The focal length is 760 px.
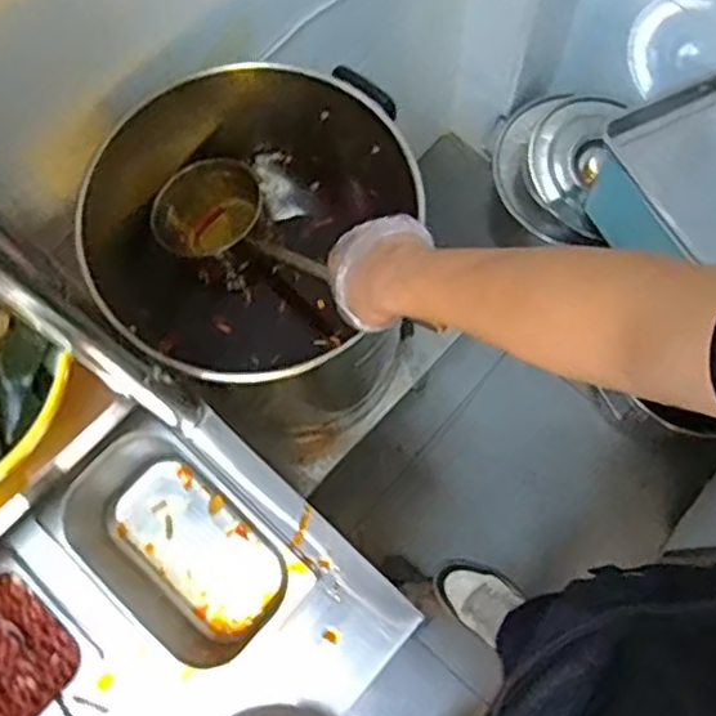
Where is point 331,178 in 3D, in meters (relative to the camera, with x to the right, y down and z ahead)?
(-0.033, -0.229, 0.960)

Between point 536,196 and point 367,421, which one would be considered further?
point 536,196

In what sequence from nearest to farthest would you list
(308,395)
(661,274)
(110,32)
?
(661,274), (308,395), (110,32)

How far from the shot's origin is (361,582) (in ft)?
2.51

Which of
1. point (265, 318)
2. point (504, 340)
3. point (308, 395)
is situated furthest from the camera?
point (308, 395)

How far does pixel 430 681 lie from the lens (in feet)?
4.75

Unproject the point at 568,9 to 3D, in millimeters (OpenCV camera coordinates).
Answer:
(385, -636, 1341)

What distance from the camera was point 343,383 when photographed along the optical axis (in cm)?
117.9

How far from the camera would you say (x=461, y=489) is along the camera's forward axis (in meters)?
1.50

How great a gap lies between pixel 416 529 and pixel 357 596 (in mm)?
751

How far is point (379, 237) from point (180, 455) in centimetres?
33.0

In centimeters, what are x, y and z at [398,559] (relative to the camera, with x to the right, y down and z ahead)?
(7.9, 38.4, 148.3)

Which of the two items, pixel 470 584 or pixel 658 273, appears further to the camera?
pixel 470 584

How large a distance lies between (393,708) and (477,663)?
0.17 m

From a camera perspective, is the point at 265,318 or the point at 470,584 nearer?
the point at 265,318

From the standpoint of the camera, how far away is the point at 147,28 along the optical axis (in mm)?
1385

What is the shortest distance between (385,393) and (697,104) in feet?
2.24

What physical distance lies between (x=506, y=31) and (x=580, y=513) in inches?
36.43

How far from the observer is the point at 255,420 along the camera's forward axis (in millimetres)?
1140

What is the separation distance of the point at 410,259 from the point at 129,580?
480mm

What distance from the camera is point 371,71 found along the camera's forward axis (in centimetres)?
155.1

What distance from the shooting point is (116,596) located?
0.78 m

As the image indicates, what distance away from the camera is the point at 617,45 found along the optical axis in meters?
1.38
